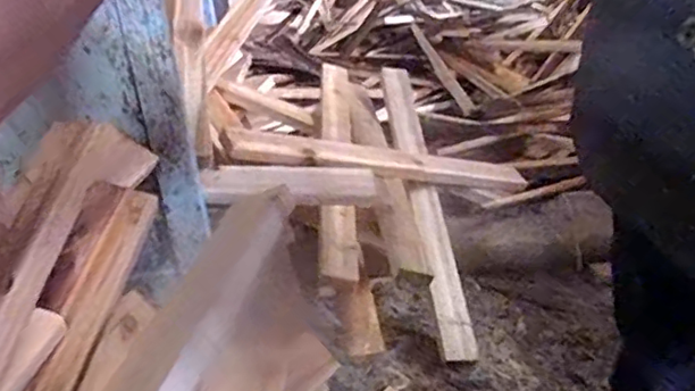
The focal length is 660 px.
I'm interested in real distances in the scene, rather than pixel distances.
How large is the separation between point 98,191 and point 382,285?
1.579 feet

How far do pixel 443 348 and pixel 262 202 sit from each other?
1.294 feet

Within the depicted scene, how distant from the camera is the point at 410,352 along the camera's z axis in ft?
2.608

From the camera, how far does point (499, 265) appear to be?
0.909 metres

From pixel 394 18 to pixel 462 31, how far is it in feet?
0.581

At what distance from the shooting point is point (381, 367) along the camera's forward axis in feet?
2.539

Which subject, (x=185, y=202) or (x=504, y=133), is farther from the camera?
(x=504, y=133)

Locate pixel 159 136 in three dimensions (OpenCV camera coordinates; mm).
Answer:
(-178, -55, 628)

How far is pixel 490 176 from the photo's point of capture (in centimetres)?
95.7

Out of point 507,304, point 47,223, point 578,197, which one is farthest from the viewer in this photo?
point 578,197

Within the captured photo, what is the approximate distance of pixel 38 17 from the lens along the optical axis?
288 millimetres

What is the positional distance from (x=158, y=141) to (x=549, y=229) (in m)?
0.557

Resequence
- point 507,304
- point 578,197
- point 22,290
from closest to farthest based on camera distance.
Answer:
point 22,290 < point 507,304 < point 578,197

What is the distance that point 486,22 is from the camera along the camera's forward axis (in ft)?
5.651

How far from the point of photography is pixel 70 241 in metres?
0.498

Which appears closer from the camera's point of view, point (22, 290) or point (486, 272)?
point (22, 290)

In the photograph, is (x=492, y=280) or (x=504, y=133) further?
(x=504, y=133)

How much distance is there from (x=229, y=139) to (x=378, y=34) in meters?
1.002

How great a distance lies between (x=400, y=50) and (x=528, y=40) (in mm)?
316

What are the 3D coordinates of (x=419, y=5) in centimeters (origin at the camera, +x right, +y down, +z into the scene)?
(19.3, -51.0, 177.7)

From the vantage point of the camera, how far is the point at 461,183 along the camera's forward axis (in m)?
0.920

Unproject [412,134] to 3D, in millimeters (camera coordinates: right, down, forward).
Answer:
(95, -88, 963)

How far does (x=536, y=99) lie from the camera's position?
121.1 centimetres
